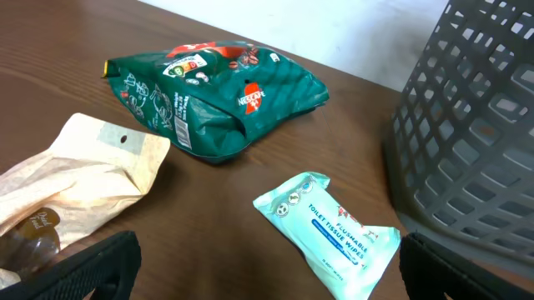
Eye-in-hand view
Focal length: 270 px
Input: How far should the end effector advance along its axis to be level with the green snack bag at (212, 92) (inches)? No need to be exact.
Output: Close to 8 inches.
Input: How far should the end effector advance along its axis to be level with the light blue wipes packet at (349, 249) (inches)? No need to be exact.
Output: Close to 4 inches.
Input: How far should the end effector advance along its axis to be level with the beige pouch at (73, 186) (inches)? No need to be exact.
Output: Close to 4 inches.
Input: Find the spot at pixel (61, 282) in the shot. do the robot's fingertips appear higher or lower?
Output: In the shot, the robot's fingertips appear higher than the spot at pixel (61, 282).
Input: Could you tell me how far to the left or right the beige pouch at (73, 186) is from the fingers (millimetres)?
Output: 139 millimetres left to line up with the beige pouch at (73, 186).
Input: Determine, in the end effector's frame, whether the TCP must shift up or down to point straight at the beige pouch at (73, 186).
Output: In the gripper frame, the vertical direction toward the beige pouch at (73, 186) is down.
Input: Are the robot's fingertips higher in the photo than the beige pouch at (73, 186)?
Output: No.
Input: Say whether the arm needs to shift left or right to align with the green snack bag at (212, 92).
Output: That's left.
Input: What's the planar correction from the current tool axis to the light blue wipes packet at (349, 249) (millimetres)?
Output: The alignment correction needed for the light blue wipes packet at (349, 249) in the gripper frame is 66 millimetres right and 97 millimetres down.
